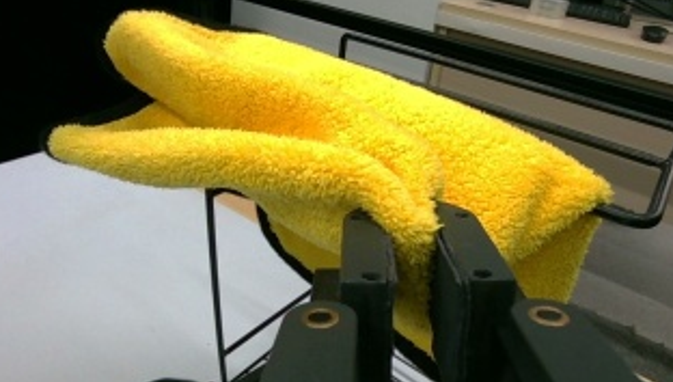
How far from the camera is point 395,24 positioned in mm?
1168

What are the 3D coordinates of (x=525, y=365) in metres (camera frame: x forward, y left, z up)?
(0.060, -0.025, -0.023)

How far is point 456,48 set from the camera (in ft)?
3.526

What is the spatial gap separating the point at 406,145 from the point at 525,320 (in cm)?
6.3

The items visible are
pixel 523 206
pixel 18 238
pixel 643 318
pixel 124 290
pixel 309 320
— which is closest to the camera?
pixel 309 320

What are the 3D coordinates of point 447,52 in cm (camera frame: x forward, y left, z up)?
(108.9, -26.0, 32.0)

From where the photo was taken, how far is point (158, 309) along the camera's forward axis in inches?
17.05

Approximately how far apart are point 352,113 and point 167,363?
13.10 inches

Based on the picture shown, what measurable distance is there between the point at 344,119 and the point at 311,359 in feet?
0.268

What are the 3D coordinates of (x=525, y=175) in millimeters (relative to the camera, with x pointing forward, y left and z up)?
(117, -48, 4)

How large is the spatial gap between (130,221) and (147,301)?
0.453ft

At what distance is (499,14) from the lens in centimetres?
130.0

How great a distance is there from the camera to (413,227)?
91 mm

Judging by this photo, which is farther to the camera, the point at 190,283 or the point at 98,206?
the point at 98,206

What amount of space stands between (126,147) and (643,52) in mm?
1318

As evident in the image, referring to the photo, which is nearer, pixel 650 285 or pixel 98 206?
pixel 98 206

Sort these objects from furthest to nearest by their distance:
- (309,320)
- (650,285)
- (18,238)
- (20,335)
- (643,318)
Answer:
1. (650,285)
2. (643,318)
3. (18,238)
4. (20,335)
5. (309,320)

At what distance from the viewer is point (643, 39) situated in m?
1.178

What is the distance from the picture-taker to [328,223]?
11.2 cm

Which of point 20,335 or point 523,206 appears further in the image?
point 20,335

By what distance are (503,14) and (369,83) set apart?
1319 mm

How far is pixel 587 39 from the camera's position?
117.4 centimetres

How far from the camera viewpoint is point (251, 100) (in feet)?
0.441
